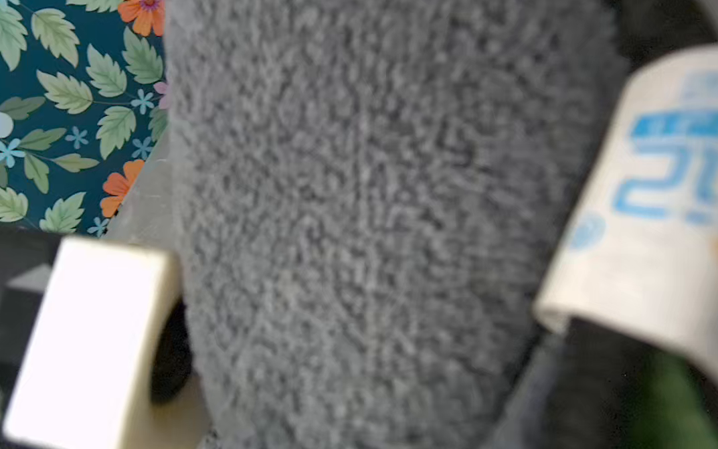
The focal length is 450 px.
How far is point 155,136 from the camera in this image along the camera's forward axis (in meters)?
0.66

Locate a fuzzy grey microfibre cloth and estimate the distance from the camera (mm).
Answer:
(354, 166), 50 mm

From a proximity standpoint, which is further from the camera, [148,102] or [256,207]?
[148,102]

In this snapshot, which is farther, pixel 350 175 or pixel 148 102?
pixel 148 102

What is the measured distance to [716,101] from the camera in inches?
1.98

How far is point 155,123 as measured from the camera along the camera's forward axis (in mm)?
655

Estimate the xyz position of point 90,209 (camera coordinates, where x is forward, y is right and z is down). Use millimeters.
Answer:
(647, -408, -23)

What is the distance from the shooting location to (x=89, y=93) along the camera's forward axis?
578mm

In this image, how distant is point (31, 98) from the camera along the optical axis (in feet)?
1.75

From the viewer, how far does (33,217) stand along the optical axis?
0.60 metres

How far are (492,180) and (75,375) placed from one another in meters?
0.06

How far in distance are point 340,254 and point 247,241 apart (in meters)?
0.01

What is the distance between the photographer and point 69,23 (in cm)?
53.0

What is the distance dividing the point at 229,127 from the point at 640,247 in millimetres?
48

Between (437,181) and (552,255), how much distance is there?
0.02 m

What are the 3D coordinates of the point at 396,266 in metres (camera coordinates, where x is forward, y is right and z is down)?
(0.051, 0.004, 0.004)

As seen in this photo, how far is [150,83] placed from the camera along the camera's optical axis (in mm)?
626
